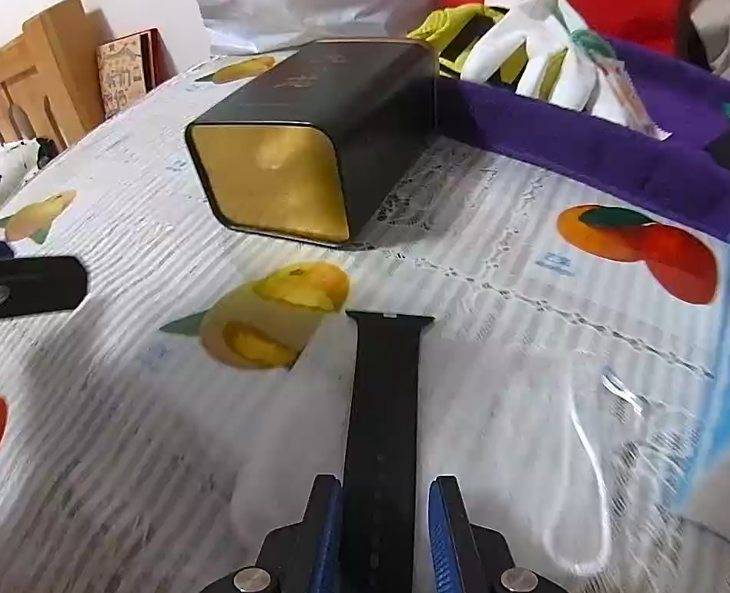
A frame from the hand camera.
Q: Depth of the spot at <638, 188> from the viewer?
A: 21.2cm
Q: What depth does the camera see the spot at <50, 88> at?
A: 74.4cm
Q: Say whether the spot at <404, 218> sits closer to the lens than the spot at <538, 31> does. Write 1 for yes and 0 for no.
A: 1
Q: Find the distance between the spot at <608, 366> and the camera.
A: 15.3cm
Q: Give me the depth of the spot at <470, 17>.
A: 27.3cm
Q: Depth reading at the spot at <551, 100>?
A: 24.2cm
